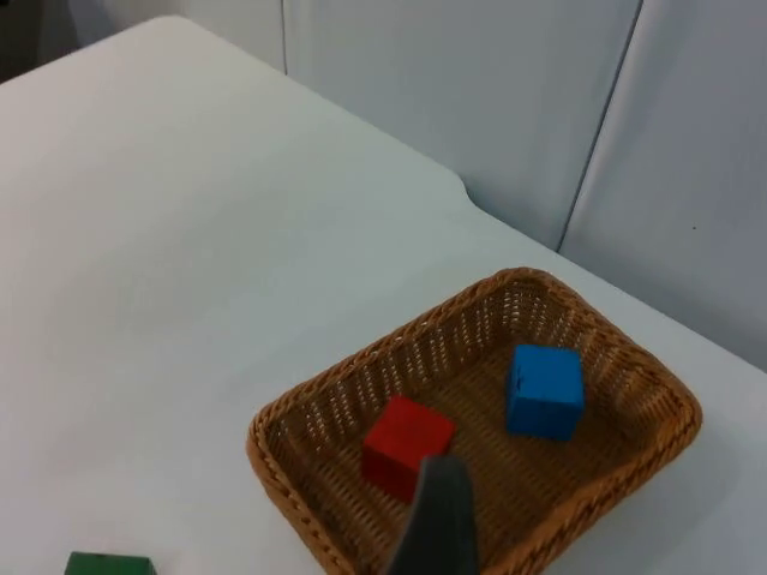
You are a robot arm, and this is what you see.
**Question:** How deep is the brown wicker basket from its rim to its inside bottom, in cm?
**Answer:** 5.5 cm

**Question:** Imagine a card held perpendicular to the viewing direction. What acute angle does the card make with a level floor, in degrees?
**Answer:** 43°

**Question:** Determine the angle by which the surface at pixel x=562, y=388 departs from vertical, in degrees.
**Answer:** 89°

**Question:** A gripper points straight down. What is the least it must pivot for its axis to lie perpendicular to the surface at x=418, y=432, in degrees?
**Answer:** 1°

